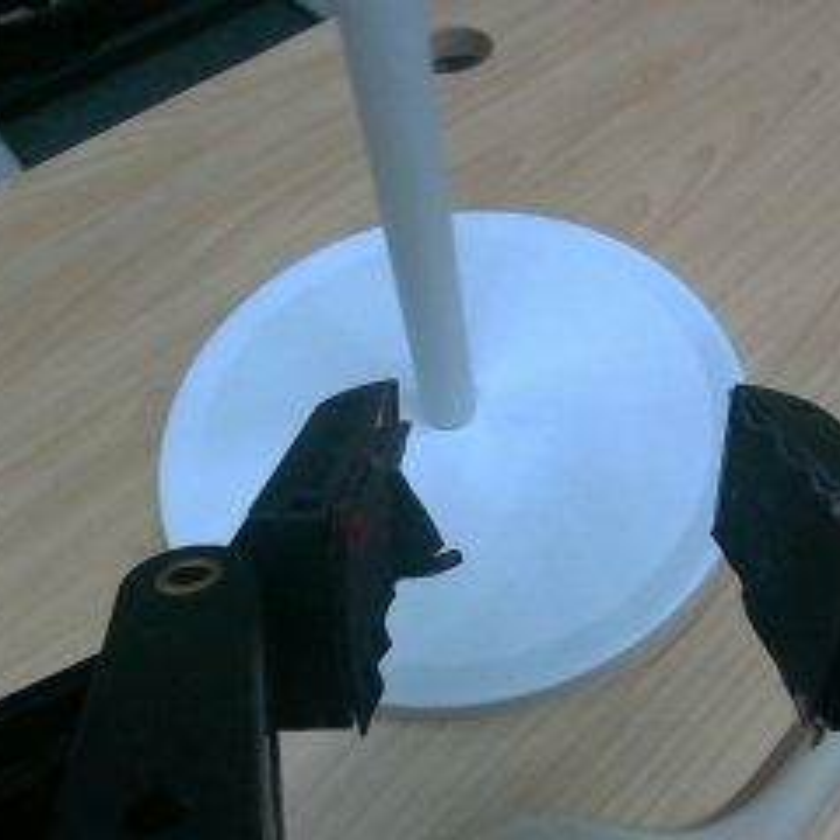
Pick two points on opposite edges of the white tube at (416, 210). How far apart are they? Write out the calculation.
Actual size ≈ 1.8 cm
Endpoints: (381, 217), (450, 204)
Size in pixels = √((450 - 381)² + (217 - 204)²) = 70 px
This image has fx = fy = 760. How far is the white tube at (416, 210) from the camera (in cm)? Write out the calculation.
Depth = focal length · actual size / size in pixels = 760 · 1.8 / 70 = 19.5 cm
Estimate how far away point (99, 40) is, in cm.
155.5
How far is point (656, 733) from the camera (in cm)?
21.6
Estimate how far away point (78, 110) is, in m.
1.419
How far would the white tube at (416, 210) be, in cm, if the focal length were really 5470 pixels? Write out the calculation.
Depth = focal length · actual size / size in pixels = 5470 · 1.8 / 70 = 140.7 cm
